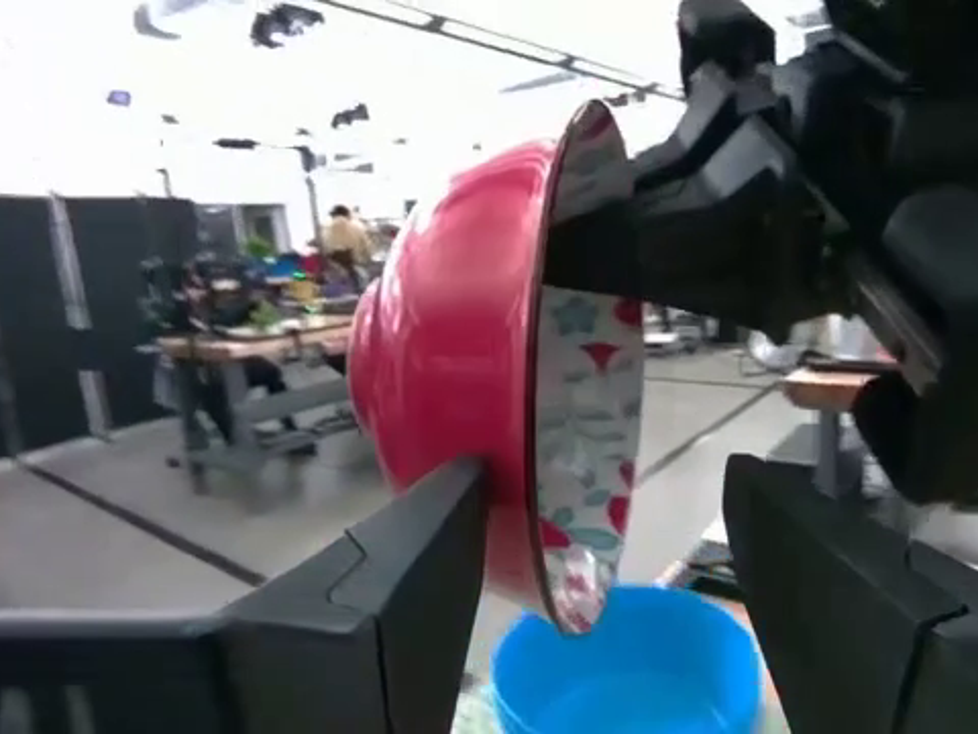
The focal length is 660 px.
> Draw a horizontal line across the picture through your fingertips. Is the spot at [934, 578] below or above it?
below
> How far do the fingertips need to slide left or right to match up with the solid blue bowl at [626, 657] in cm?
right 2.5 cm
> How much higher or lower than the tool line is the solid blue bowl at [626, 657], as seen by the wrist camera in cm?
down 19.9 cm
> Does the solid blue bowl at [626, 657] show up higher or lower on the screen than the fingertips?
lower
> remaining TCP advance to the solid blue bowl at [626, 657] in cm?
17.4 cm
